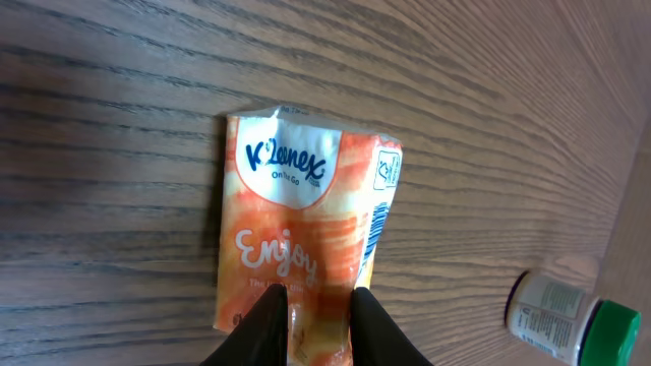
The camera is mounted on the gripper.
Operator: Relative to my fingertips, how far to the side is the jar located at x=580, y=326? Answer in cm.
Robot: 21.4 centimeters to the right
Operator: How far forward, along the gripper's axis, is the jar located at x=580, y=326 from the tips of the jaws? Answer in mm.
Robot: 128 millimeters
